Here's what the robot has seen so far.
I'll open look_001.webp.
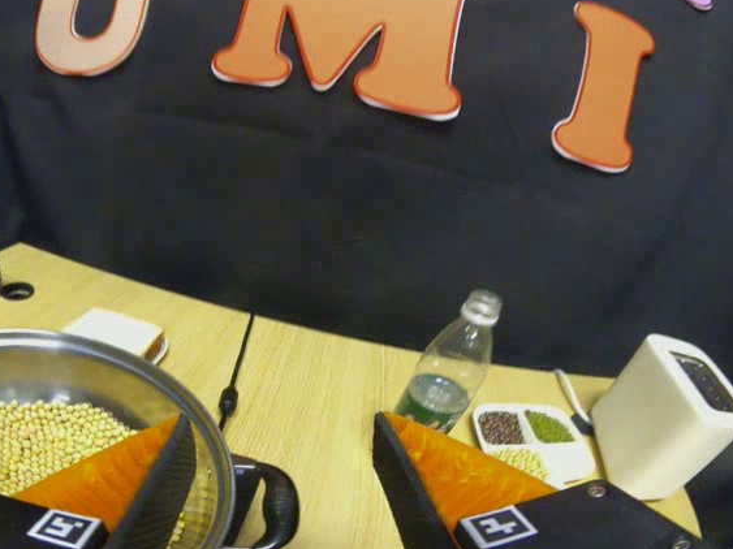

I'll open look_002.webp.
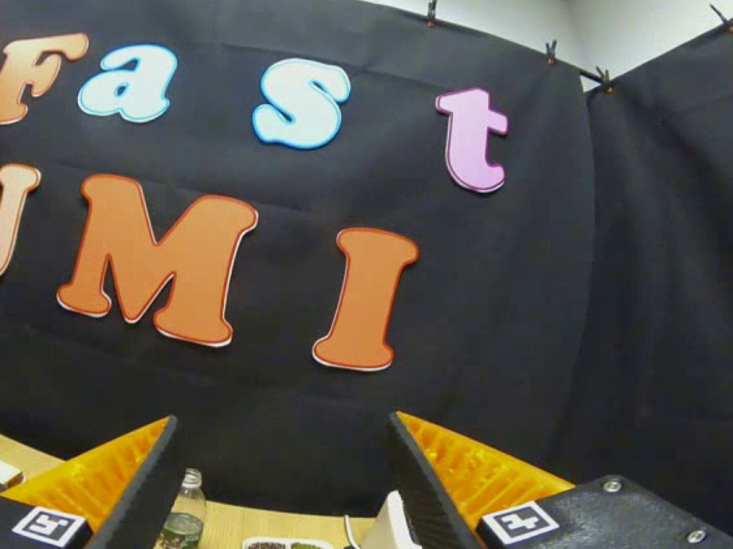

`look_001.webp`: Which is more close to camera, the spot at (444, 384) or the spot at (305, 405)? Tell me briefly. The spot at (444, 384).
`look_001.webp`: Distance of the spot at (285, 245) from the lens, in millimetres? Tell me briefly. 630 mm from the camera.
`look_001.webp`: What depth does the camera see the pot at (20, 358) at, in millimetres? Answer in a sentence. It's about 226 mm away.
